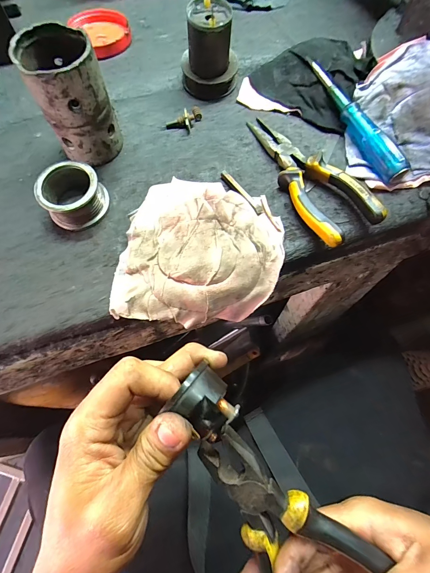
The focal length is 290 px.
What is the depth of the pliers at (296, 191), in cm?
31.2
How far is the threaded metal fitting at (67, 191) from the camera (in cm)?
30.5
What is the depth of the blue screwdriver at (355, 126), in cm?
34.1
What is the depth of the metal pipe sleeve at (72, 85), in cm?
29.9
